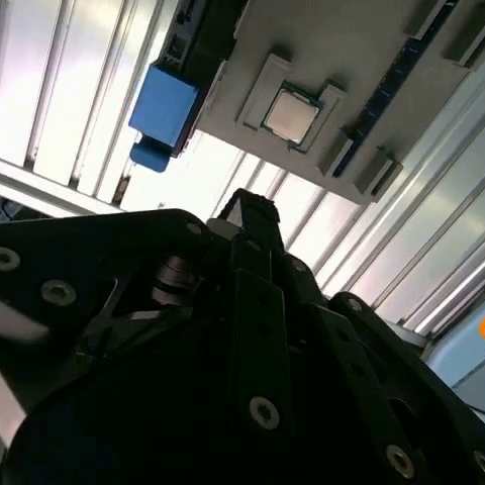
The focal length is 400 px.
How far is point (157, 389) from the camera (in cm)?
6.8
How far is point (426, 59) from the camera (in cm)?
28.3
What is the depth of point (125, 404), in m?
0.063
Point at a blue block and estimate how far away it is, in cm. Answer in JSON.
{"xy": [166, 100], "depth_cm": 15.9}
